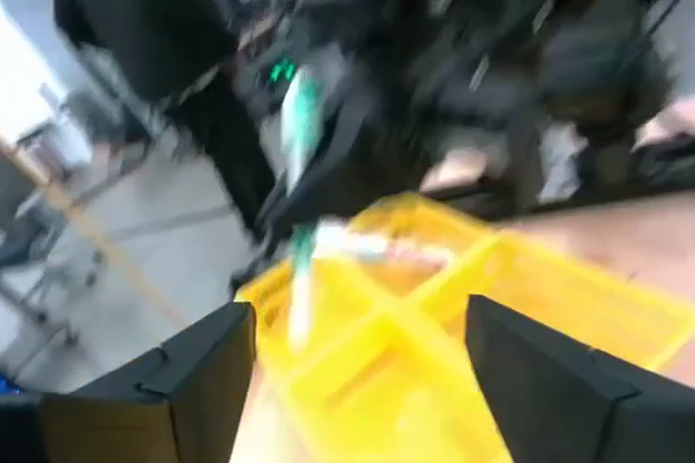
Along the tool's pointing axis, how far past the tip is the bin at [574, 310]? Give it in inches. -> 7.3 inches
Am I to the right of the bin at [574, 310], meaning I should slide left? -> Nope
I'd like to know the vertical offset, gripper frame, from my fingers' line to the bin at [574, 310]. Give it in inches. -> Down 4.2 inches
